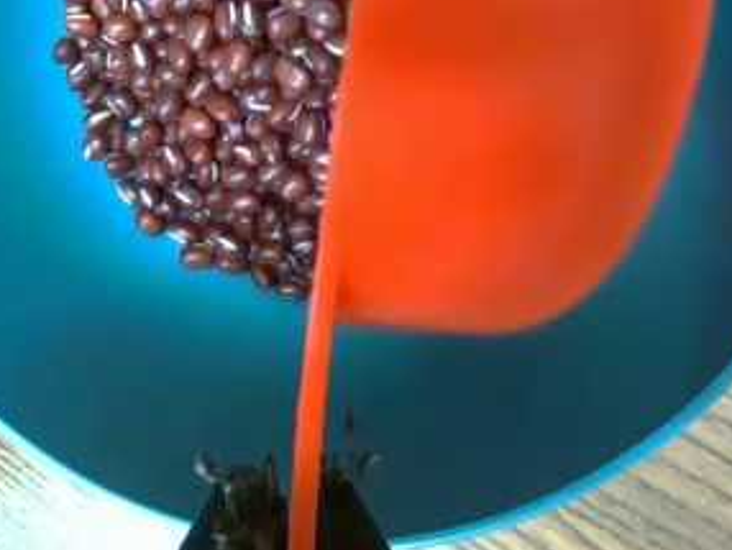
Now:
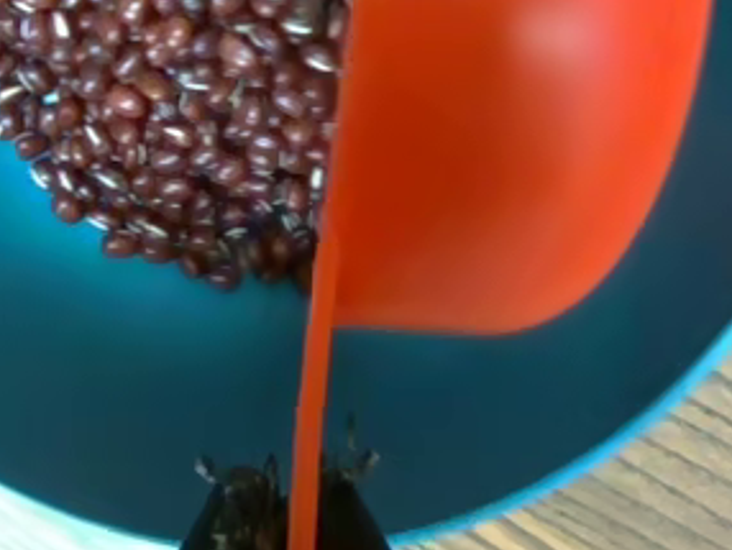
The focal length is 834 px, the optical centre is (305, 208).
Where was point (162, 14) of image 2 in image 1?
[224, 41]
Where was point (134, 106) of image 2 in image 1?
[205, 127]
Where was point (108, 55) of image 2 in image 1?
[180, 80]
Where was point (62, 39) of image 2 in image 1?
[141, 67]
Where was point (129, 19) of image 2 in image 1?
[196, 47]
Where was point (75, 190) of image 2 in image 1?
[156, 206]
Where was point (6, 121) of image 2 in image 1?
[95, 143]
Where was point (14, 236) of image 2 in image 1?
[100, 248]
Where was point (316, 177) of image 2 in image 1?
hidden
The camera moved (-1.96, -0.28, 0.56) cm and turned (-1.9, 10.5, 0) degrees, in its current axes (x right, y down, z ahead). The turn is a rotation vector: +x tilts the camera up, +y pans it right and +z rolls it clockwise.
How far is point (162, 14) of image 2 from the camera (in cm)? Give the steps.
Same point in image 1: (224, 41)
Lens distortion: small
Without the rotation = (224, 41) rotated by (1.9, -10.5, 0) degrees = (64, 5)
Shift in x = 64 - 162 = -98 px
Pixels from centre = 64 - 305 = -241 px
Depth = (focal length · move right - pixels from centre · move ahead) / shift = (834 · (-1.96) - (-241) · 0.56) / (-98) = (-1634.64 - (-134.96)) / (-98) = -1499.68 / (-98) = 15.3 cm
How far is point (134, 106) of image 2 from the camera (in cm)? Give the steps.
Same point in image 1: (205, 127)
Lens distortion: small
Without the rotation = (205, 127) rotated by (1.9, -10.5, 0) degrees = (44, 95)
Shift in x = 44 - 134 = -90 px
Pixels from centre = 44 - 305 = -261 px
Depth = (focal length · move right - pixels from centre · move ahead) / shift = (834 · (-1.96) - (-261) · 0.56) / (-90) = (-1634.64 - (-146.16)) / (-90) = -1488.48 / (-90) = 16.5 cm
